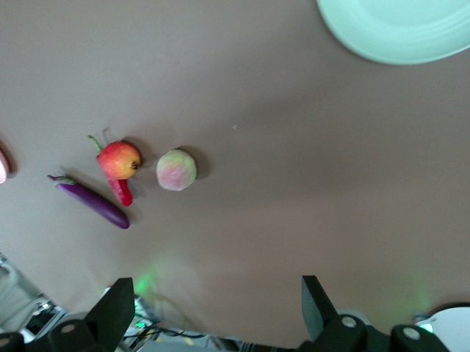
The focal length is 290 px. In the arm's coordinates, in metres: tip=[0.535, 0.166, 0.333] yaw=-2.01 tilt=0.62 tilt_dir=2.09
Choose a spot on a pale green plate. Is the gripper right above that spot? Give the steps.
Pale green plate: pixel (395, 32)
Going straight down, the gripper lands at: (311, 97)
Gap right in the picture ≈ 0.086 m
Gap up in the picture ≈ 0.092 m
Picture right, in the arm's axes = (cos(yaw), sin(yaw)) = (cos(-2.01), sin(-2.01)) = (-0.425, -0.905)
Picture up, in the arm's axes = (-sin(yaw), cos(yaw)) = (0.905, -0.425)
Move = gap right × picture right + gap up × picture up = 0.086 × (-0.425, -0.905) + 0.092 × (0.905, -0.425) = (0.047, -0.117) m
Target = tip + move = (0.535, 0.166) + (0.047, -0.117) = (0.582, 0.049) m
Length of the move = √(0.047² + (-0.117)²) = 0.126 m
Lined up (within 0.02 m)? 0.126 ≥ 0.02, so no
